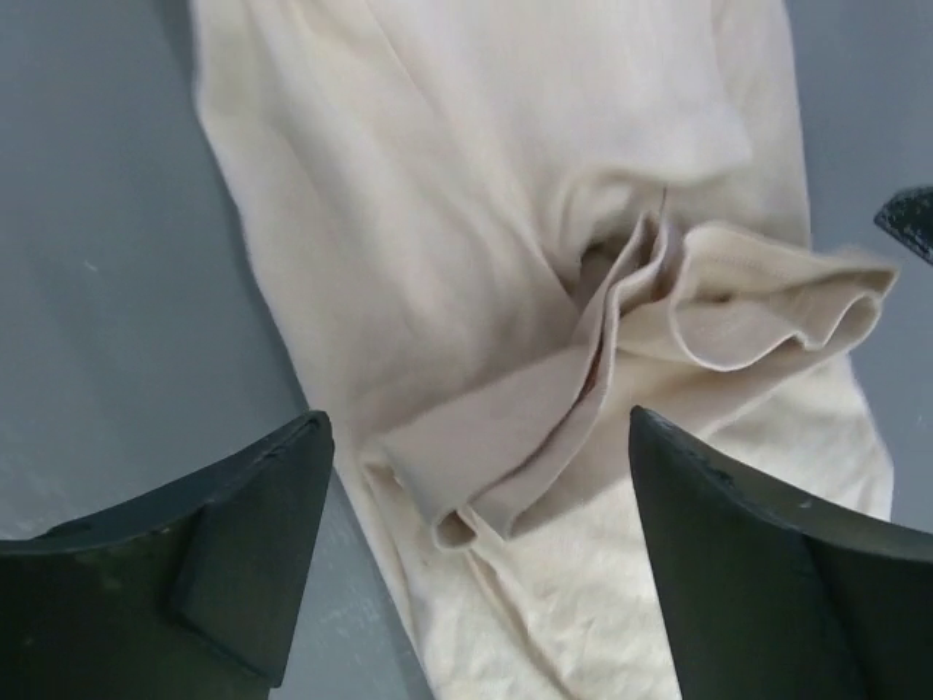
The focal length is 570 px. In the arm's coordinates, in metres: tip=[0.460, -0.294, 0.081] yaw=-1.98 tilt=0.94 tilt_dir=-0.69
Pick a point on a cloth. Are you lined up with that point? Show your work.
Cloth: pixel (522, 212)
Where the gripper would land if lowered vertically: (448, 415)
Offset right in the picture ≈ 0.029 m
Offset up in the picture ≈ 0.067 m
Picture right, in the arm's axes = (cos(yaw), sin(yaw)) = (cos(-1.98), sin(-1.98)) = (-0.398, -0.917)
Picture up, in the arm's axes = (-sin(yaw), cos(yaw)) = (0.917, -0.398)
Move = offset right × picture right + offset up × picture up = 0.029 × (-0.398, -0.917) + 0.067 × (0.917, -0.398) = (0.050, -0.053) m
Goal = tip + move = (0.460, -0.294) + (0.050, -0.053) = (0.510, -0.347) m
Distance to move = √(0.050² + (-0.053)²) = 0.073 m
Lined up (within 0.02 m)? 0.073 ≥ 0.02, so no
